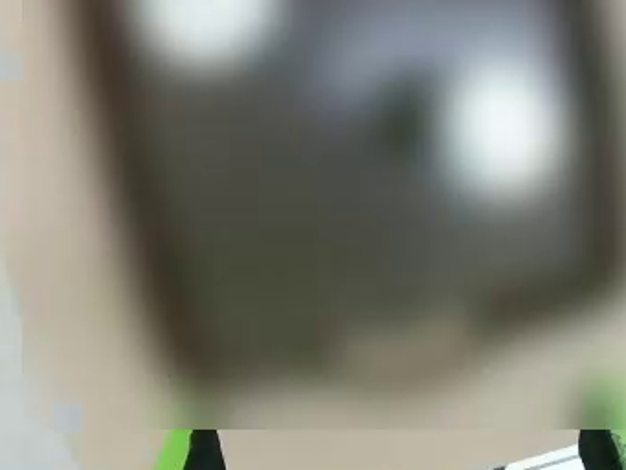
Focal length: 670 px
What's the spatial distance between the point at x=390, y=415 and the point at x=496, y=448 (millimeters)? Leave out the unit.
79

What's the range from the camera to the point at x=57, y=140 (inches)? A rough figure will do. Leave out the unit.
15

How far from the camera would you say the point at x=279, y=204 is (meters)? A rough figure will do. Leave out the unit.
0.38

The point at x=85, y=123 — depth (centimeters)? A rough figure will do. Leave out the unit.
36

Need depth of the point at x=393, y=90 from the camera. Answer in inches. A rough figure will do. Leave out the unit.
14

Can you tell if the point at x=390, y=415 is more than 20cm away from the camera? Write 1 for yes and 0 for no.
1

